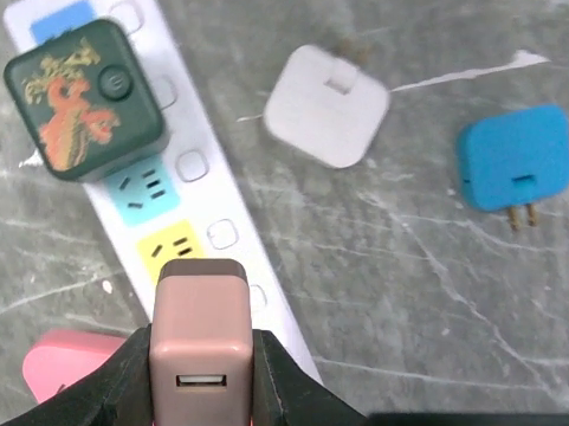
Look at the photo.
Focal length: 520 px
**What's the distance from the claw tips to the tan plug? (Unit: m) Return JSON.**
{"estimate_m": 0.024}

